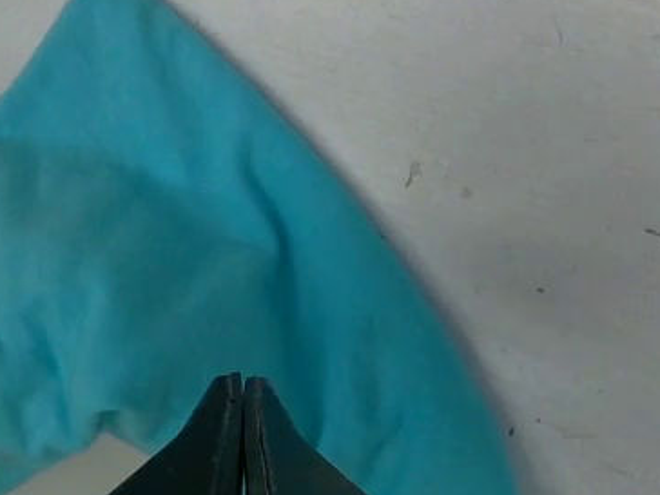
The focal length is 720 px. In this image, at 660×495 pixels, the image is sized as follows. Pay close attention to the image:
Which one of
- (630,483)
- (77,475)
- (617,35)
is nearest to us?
(617,35)

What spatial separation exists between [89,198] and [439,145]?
0.351 feet

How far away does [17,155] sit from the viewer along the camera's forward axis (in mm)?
226

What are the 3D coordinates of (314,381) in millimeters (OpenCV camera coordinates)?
(-5, 40, 209)

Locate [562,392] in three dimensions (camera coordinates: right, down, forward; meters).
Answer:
(0.063, 0.039, 0.198)

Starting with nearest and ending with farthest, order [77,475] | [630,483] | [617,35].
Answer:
[617,35]
[630,483]
[77,475]

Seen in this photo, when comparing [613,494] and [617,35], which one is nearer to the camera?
[617,35]

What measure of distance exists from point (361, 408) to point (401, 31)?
104mm

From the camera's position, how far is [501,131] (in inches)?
7.48

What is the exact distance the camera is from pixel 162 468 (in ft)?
0.295

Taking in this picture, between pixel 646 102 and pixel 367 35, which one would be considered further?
pixel 367 35

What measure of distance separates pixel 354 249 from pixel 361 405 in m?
0.045

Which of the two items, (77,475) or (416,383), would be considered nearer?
(416,383)

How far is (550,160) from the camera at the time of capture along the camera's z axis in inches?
7.36

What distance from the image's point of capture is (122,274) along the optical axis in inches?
8.18

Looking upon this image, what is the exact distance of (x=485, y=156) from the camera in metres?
0.193

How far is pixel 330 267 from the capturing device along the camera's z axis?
20.7 centimetres

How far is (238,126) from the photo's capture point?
212 mm

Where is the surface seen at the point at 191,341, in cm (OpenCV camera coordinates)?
(-4.1, 2.7, 20.4)

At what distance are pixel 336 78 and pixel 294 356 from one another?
80 millimetres

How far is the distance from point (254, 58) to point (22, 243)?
91 mm

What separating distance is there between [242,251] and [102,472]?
0.426ft

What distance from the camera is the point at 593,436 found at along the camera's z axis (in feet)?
0.647
